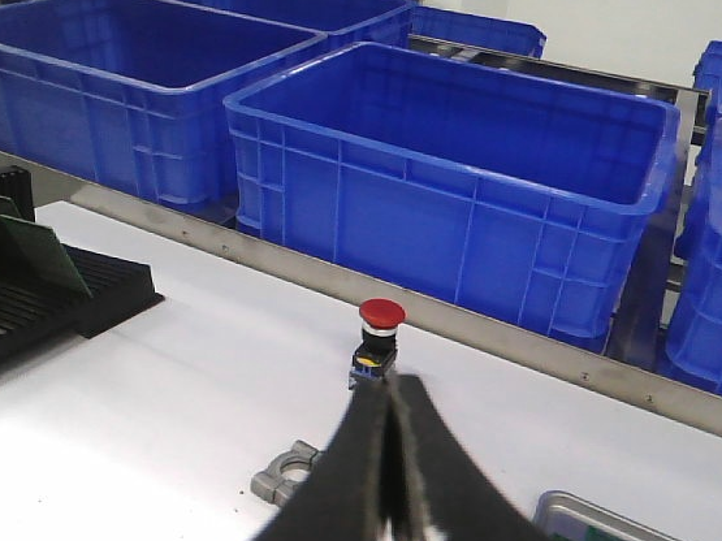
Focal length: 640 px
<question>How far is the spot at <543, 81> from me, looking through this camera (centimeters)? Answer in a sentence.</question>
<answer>The depth of the spot at <543, 81> is 79.0 cm.</answer>
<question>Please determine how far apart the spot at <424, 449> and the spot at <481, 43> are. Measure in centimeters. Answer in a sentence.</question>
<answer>The 3D distance between the spot at <424, 449> and the spot at <481, 43> comes to 221.2 cm.</answer>
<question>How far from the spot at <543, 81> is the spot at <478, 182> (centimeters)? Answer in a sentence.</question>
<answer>distance from the spot at <478, 182> to the spot at <543, 81> is roughly 30.8 cm</answer>
